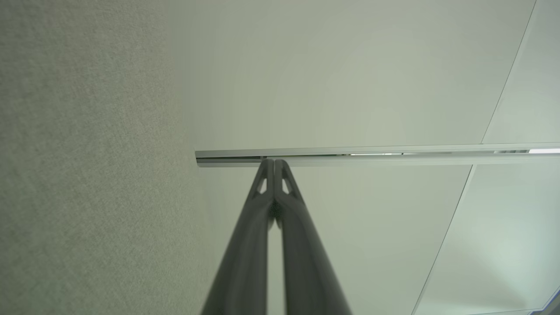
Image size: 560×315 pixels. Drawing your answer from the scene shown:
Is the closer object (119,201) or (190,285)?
(119,201)

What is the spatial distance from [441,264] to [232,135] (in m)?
1.078

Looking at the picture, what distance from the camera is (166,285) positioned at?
0.273 m

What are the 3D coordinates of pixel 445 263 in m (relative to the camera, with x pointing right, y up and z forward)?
(0.745, -0.516, 0.931)

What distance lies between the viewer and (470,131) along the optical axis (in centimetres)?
70.8

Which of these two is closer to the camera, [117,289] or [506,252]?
[117,289]

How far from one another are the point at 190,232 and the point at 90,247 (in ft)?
0.652

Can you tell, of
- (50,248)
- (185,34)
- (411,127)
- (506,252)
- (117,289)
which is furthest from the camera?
(506,252)

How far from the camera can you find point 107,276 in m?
0.182

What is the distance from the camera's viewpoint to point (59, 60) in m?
0.148

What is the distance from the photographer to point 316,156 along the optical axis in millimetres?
756

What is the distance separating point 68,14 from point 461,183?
1.095 metres

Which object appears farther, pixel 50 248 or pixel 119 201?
pixel 119 201

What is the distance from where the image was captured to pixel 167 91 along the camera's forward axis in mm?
309

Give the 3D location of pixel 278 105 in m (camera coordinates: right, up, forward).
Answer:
(-0.005, 0.142, 0.676)

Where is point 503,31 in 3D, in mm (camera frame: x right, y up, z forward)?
(648, 344, 582)

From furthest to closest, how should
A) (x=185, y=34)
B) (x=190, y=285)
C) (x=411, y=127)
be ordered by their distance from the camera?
(x=411, y=127), (x=185, y=34), (x=190, y=285)

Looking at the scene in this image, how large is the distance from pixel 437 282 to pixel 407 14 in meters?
1.151

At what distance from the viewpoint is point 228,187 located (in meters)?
0.803

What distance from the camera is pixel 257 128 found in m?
0.707

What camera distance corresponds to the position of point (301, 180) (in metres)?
0.788

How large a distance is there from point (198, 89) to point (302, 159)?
41.2 cm

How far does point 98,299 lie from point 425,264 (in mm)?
1203
